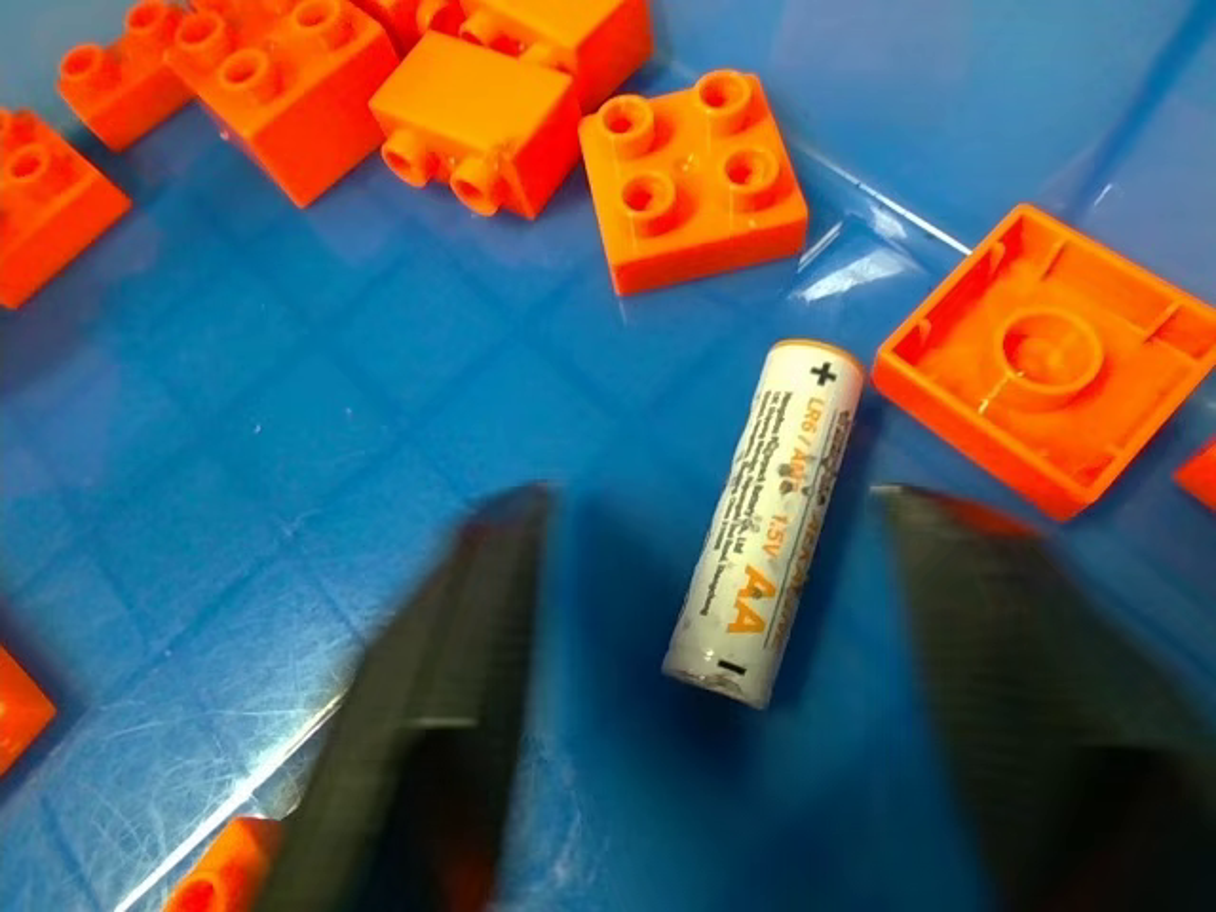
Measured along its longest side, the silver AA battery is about 5.1 cm.
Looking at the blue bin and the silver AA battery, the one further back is the blue bin.
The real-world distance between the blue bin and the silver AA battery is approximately 8.3 cm.
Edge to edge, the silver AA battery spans 1.4 cm.
